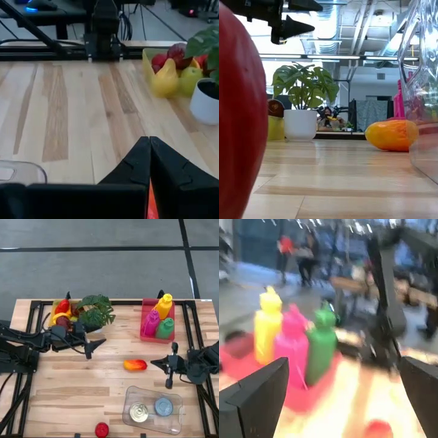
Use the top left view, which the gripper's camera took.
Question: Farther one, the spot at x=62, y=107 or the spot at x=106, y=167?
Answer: The spot at x=62, y=107

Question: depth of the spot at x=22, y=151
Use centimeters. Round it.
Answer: 39 cm

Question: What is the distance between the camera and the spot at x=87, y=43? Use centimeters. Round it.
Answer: 73 cm

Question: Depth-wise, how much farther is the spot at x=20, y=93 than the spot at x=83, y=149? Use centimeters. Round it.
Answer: 13 cm

